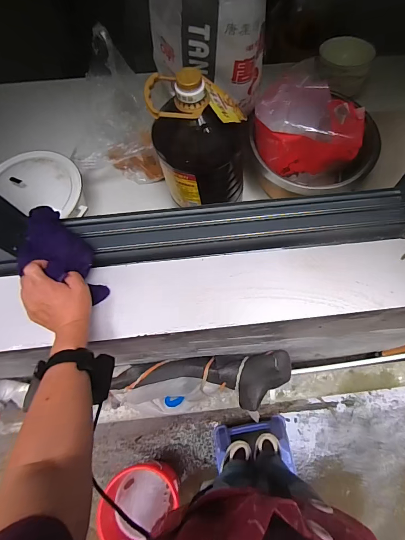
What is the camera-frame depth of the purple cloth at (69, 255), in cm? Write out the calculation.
Edge pixels: (16, 252), (110, 293)
True size across the view ≈ 17.2 cm
Size in pixels = sqrt((110 - 16)^2 + (293 - 252)^2) = 103 px
Focal length ≈ 320 px
Distance = focal length * true size / size in pixels = 320 * 17.2 / 103 = 53.4 cm
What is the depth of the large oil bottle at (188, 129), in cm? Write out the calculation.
Edge pixels: (192, 67), (192, 207)
True size across the view ≈ 27.2 cm
Size in pixels = 207 - 67 = 140 px
Distance = focal length * true size / size in pixels = 320 * 27.2 / 140 = 62.2 cm
